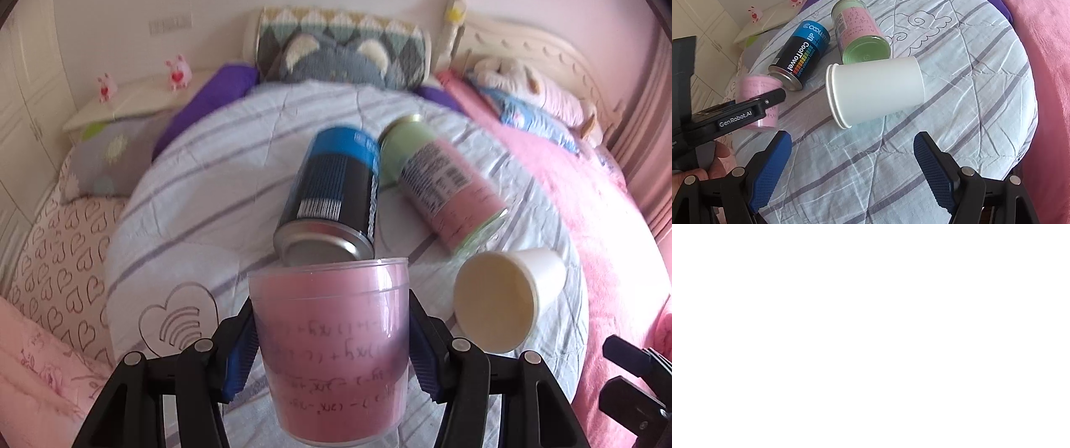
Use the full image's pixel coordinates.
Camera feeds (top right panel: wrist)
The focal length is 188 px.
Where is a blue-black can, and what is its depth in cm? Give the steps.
Position in the image: (802, 55)
Edges: (784, 43), (817, 65)
Apparent size = sqrt((817 - 784)**2 + (65 - 43)**2) = 40 px
Real size ~ 6.4 cm
Distance = focal length * real size / apparent size = 188 * 6.4 / 40 = 30.1 cm
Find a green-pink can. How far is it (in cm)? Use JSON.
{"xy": [858, 35], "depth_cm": 22.4}
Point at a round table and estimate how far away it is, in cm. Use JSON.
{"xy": [976, 65], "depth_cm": 19.7}
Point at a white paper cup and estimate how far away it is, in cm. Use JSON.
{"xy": [876, 91], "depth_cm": 17.5}
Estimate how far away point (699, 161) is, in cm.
12.3
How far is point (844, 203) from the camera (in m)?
0.166
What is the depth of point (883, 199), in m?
0.155
